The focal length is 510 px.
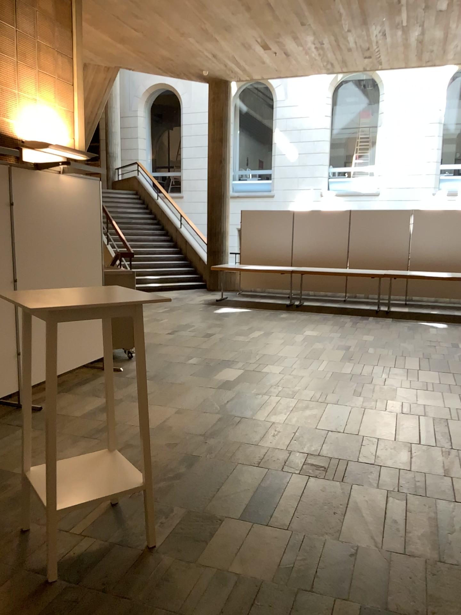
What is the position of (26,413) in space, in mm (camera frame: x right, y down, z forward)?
(-1026, 568, 2586)

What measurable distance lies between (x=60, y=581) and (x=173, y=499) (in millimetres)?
781

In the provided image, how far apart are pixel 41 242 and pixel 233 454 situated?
2.39 meters

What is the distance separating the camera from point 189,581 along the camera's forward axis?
216 centimetres

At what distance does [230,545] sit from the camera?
242cm

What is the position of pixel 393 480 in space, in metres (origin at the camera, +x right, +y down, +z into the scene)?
(0.99, 1.08, 3.07)

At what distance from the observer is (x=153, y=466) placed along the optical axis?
10.6 ft

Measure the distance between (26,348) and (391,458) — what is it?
239cm

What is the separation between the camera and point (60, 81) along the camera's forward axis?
4.87 m

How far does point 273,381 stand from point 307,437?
3.98 feet

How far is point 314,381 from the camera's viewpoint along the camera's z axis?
492 cm

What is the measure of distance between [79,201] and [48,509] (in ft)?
10.9

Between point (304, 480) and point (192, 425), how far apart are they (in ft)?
3.62

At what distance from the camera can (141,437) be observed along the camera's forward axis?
2.61 metres

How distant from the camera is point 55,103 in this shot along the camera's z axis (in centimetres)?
483

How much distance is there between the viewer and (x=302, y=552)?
93.4 inches

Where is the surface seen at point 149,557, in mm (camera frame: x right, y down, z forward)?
(-365, 1159, 2314)

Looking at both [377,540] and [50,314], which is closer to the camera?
[50,314]

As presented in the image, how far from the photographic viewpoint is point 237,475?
123 inches
